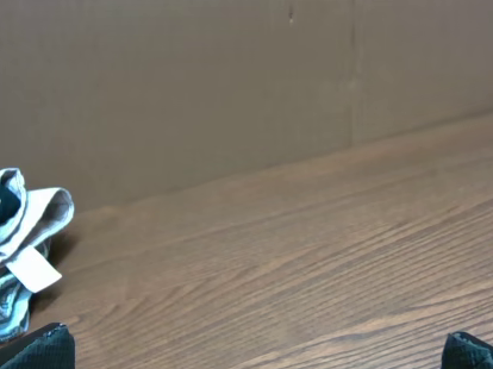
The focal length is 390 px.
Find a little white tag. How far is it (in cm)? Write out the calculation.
Pixel: (27, 266)
Endpoints: (18, 254), (48, 286)
Apparent size = √((48 - 18)² + (286 - 254)²) = 44 px
True size ≈ 4.5 cm
Depth = focal length × true size / apparent size = 390 × 4.5 / 44 = 39.9 cm
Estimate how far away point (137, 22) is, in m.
0.490
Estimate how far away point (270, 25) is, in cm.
54.1
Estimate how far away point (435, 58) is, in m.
0.649
